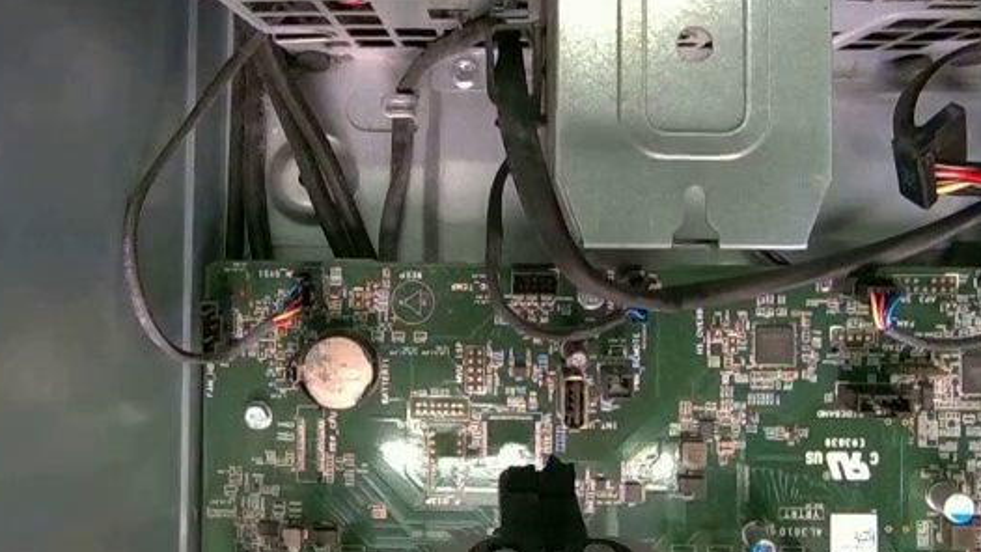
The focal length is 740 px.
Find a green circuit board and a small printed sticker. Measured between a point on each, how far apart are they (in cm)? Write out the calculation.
Green circuit board: at (769, 414), depth ≈ 20.7 cm
Small printed sticker: at (851, 528), depth ≈ 20.5 cm
Difference in the image plane ≈ 3.9 cm
Depth difference = 20.7 − 20.5 = 0.2 cm
Straight-line distance = √(difference in the image plane² + depth difference²) = √(3.9² + 0.2²) = 3.9 cm
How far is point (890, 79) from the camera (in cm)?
22.3
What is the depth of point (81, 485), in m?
0.156
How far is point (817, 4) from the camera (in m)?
0.128
